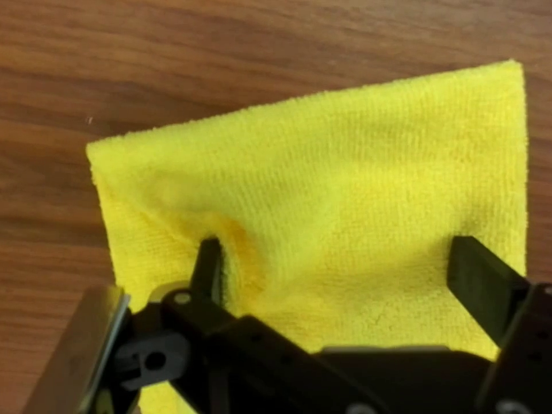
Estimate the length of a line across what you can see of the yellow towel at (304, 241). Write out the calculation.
Actual size ≈ 15.3 cm
Edge pixels: (115, 274), (525, 204)
Size in pixels = √((525 - 115)² + (274 - 204)²) = 416 px
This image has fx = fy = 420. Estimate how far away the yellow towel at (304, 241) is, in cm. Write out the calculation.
Distance = focal length × actual size / size in pixels = 420 × 15.3 / 416 = 15.4 cm
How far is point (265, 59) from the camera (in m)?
0.15
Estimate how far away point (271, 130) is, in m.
0.14
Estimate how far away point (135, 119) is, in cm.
14.9
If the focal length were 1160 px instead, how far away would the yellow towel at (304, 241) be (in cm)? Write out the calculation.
Distance = focal length × actual size / size in pixels = 1160 × 15.3 / 416 = 42.7 cm
